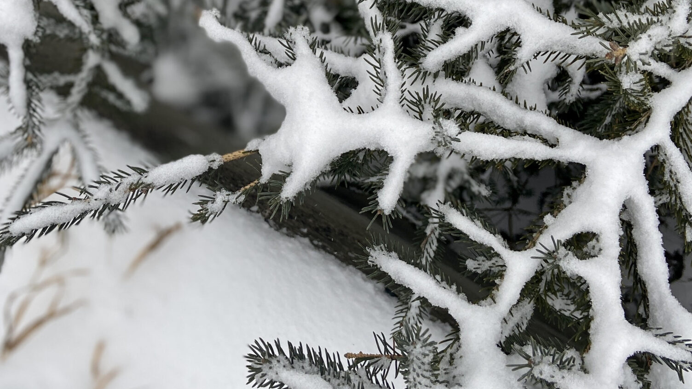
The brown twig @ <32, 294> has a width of 5.7 cm.
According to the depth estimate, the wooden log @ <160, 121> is 69.8 cm from the camera.
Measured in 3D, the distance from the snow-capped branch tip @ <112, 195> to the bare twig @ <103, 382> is 31.7 cm.
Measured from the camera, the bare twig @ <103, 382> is 61.6 cm away.
